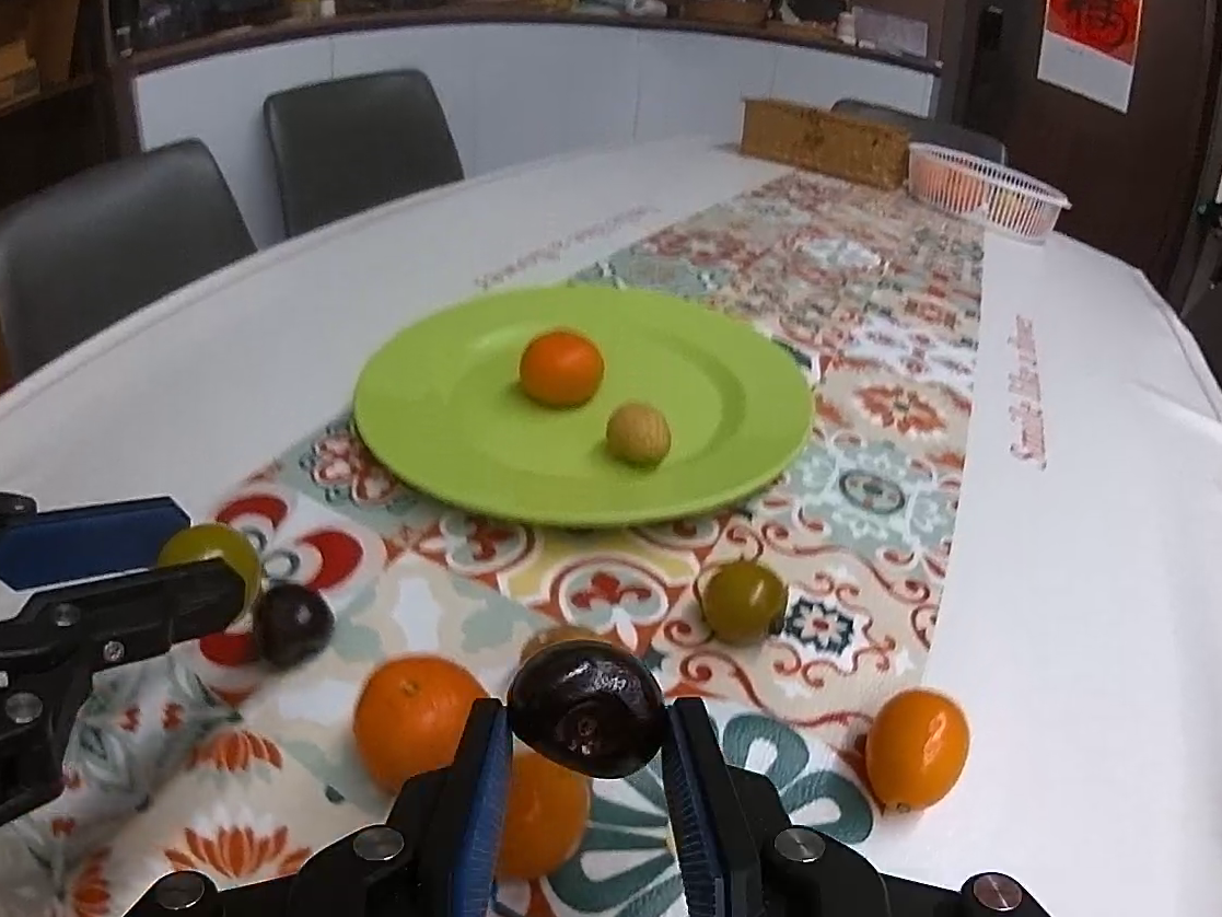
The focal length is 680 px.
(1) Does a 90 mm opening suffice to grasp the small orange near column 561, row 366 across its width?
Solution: yes
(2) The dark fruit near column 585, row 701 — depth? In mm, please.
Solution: 114
